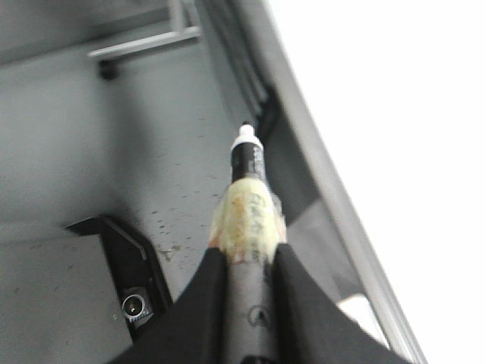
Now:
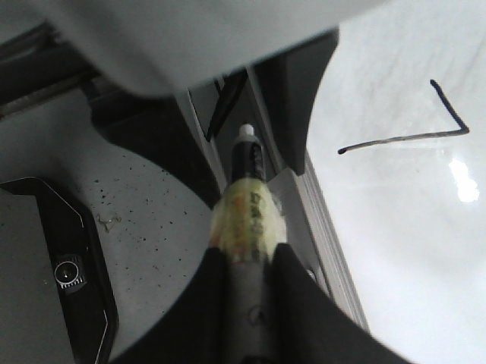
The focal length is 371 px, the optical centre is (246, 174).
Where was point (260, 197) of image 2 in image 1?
moved
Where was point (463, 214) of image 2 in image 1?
out of view
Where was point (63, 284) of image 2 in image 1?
[131, 318]
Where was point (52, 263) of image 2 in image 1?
[119, 298]
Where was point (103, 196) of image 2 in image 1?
[162, 227]
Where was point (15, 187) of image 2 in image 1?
[81, 227]
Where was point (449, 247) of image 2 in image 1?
out of view
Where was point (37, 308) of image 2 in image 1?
[109, 344]
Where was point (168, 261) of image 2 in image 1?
hidden
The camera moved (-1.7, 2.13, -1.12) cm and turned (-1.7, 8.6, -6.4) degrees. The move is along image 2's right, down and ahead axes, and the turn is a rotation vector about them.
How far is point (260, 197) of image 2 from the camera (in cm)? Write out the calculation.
In image 1: it moved, so can't triangulate
Depth by eye ≈ 13.4 cm
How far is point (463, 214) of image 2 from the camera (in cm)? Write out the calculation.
In image 1: out of view, so can't triangulate
Depth by eye ≈ 23.4 cm
